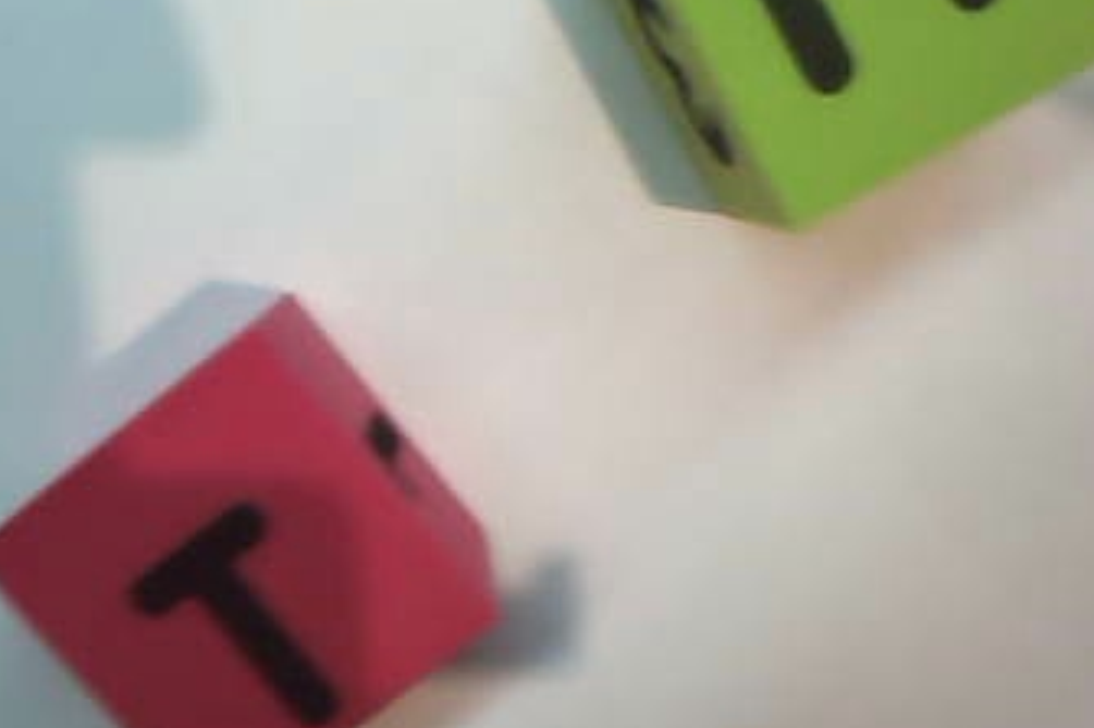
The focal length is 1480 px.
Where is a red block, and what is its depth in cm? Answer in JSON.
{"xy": [256, 563], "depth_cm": 19.3}
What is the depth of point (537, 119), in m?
0.233
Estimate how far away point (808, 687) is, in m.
0.248
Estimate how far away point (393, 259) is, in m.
0.236
